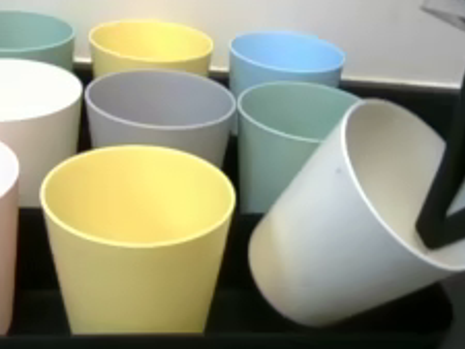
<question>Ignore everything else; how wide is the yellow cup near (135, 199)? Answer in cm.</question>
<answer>approximately 6.4 centimeters</answer>
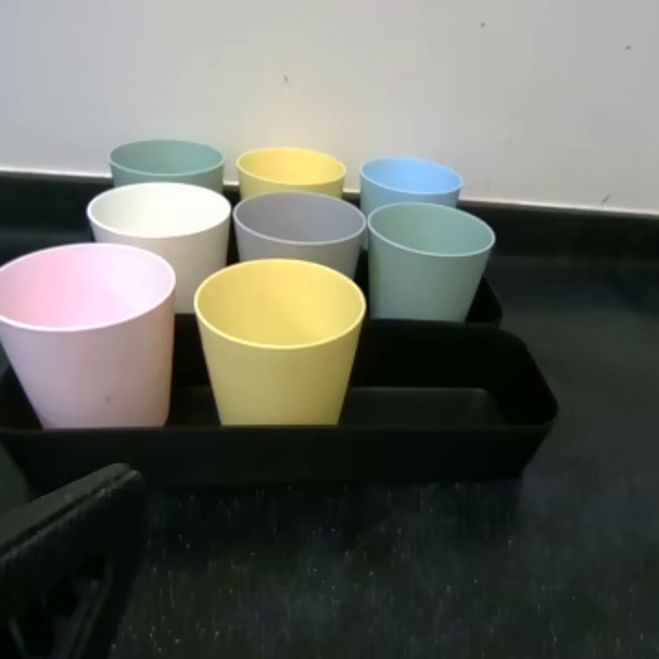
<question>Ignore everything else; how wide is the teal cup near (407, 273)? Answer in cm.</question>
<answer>approximately 6.7 centimeters</answer>
